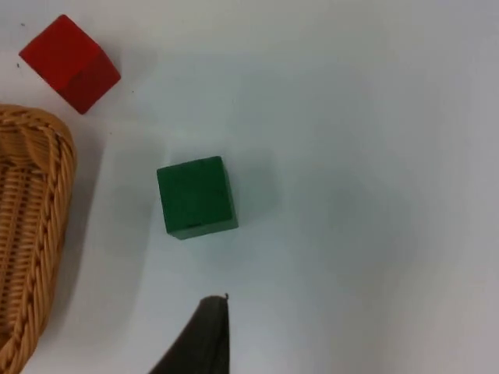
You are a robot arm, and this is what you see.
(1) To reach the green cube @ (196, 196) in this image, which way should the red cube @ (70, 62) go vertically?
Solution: Down.
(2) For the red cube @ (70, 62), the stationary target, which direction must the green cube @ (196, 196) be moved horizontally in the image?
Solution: Left.
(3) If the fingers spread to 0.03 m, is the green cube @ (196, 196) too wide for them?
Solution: Yes.
